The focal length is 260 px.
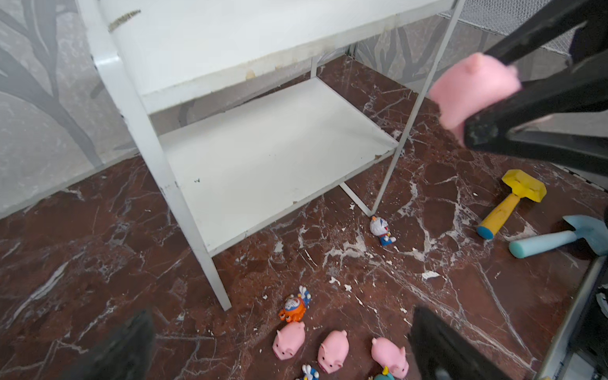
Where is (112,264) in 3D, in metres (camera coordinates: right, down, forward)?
(-0.317, 0.114, 0.418)

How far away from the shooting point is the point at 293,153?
13.90 inches

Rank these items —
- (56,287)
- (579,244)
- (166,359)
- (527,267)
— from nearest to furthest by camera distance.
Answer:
1. (166,359)
2. (56,287)
3. (527,267)
4. (579,244)

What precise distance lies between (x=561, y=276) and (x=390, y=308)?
27.9cm

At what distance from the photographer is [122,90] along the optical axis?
0.119 m

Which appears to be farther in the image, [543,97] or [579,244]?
[579,244]

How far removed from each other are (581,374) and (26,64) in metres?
0.902

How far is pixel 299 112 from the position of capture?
40.3 cm

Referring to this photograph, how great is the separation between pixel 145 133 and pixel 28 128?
511 mm

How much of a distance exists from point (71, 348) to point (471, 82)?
51.4 cm

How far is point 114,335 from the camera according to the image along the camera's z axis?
0.247ft

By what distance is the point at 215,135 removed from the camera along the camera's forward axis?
364 millimetres

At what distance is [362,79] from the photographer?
768 mm

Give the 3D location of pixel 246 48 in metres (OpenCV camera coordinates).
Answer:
(-0.038, -0.086, 0.164)

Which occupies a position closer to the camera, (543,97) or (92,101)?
(543,97)

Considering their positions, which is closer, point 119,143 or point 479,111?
point 479,111

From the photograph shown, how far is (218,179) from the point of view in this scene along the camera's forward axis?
1.052 ft

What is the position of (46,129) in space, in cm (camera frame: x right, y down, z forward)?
(-48.6, -10.6, 45.2)

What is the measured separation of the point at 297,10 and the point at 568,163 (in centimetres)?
19.0

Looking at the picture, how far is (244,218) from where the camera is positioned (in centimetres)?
29.2

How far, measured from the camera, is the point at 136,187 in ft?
1.666

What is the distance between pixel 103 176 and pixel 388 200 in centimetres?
58.2

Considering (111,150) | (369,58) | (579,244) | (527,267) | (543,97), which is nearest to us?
(543,97)
